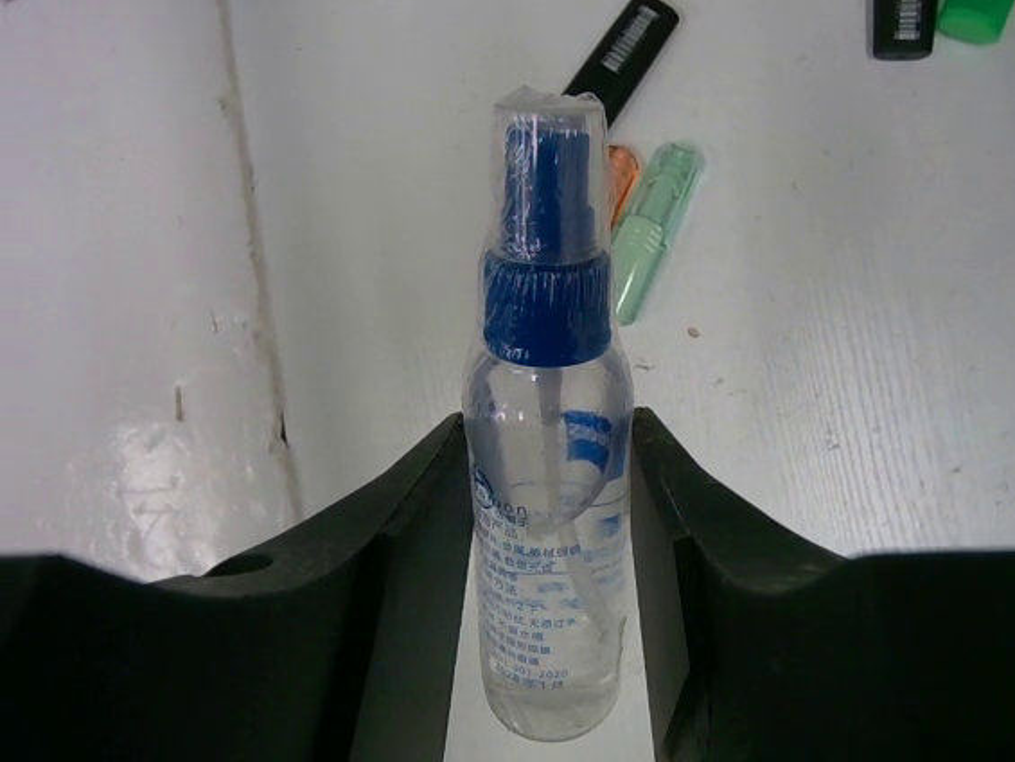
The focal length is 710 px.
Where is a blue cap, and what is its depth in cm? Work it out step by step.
Pixel: (548, 310)
Endpoints: (547, 96), (547, 365)
Span in the image = 365 - 96 = 269 px
Physical span ≈ 4.3 cm
Distance from the camera = focal length · physical span / span in the image = 710 · 4.3 / 269 = 11.3 cm
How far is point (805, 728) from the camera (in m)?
0.04
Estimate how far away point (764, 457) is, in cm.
31.5
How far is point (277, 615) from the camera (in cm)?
5.1
